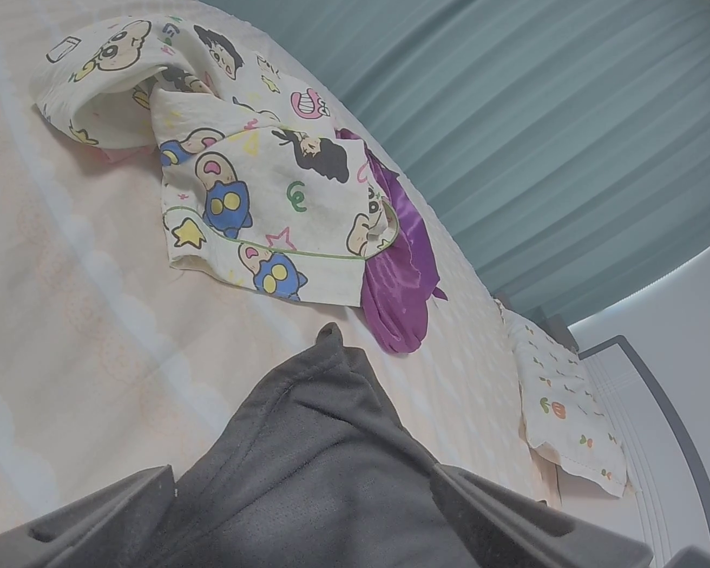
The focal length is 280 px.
| sensor-to-surface at [226, 442] distance (m) | 0.10 |
| closer one (the surface at [135, 356], the surface at [280, 126]) | surface at [135, 356] |
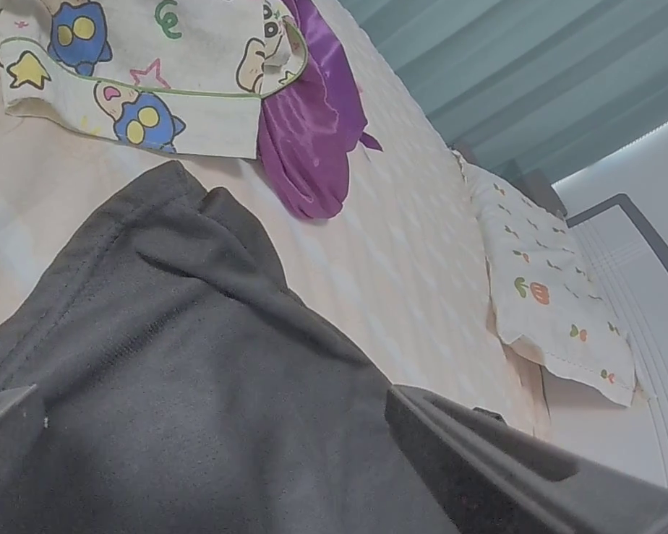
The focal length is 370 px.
| sensor-to-surface at [148, 316] distance (m) | 0.14 |
| closer one (the surface at [310, 148], the surface at [457, 96]) | surface at [310, 148] |
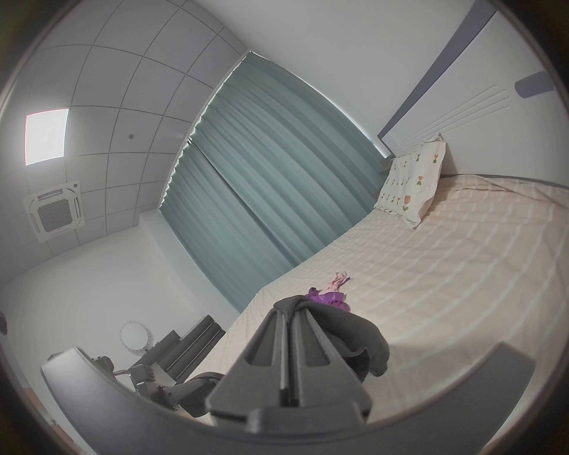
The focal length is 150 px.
| sensor-to-surface at [169, 254] distance (m) | 2.42 |
| closer one (the surface at [296, 140], the surface at [182, 285]) | surface at [296, 140] |
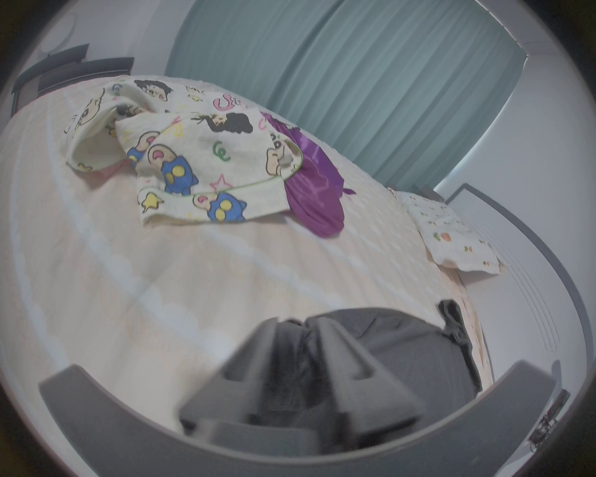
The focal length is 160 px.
| sensor-to-surface at [440, 214] distance (m) | 0.70 |
| closer one (the surface at [334, 155], the surface at [168, 329]) | surface at [168, 329] |
